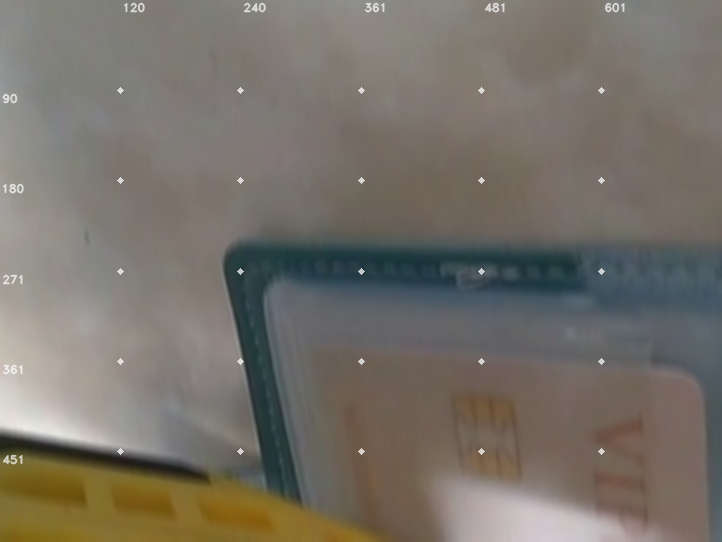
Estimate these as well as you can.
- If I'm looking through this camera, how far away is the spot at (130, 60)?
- 14.1 cm
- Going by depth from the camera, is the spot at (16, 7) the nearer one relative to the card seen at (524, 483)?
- no
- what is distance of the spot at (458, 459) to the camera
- 11.0 cm
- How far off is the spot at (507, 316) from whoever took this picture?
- 10.4 cm
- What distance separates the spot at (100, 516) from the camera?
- 10.2 cm
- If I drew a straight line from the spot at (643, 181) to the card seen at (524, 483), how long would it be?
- 3.9 cm
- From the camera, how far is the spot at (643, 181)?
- 9.9 cm
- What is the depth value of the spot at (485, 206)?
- 11.2 cm
